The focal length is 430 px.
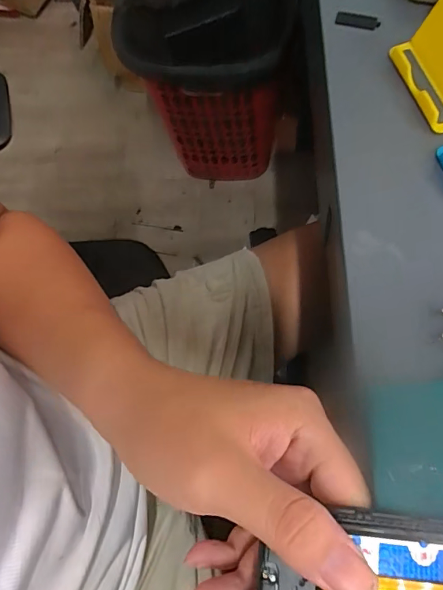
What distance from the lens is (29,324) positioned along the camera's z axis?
29.6cm

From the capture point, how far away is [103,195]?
46.39 inches

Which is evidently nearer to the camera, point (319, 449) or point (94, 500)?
point (319, 449)

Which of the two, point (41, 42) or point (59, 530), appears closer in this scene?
point (59, 530)

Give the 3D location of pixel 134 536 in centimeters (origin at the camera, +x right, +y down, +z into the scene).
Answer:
(-7.2, 20.4, 35.9)

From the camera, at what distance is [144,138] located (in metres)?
1.27

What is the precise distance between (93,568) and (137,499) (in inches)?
2.35

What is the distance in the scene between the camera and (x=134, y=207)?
3.796 feet

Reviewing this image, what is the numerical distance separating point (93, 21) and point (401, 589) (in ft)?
4.20

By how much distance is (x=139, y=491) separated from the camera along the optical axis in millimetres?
372

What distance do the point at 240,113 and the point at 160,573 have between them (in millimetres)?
779

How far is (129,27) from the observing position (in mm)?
831

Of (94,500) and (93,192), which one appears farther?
(93,192)

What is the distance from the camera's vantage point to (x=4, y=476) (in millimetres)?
275

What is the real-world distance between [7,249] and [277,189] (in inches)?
32.50

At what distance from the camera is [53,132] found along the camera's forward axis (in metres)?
1.24

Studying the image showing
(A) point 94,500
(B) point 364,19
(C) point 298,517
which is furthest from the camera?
(A) point 94,500

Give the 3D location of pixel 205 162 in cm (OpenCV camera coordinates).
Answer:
(-3.3, -30.9, 106.3)

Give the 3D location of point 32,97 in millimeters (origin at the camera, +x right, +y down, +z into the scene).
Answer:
(-497, -524, 1273)

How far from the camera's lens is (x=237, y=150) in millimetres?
999

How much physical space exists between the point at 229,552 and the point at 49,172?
1180 millimetres

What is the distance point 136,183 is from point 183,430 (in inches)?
42.38

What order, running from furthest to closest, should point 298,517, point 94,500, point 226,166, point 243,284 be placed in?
point 226,166
point 243,284
point 94,500
point 298,517
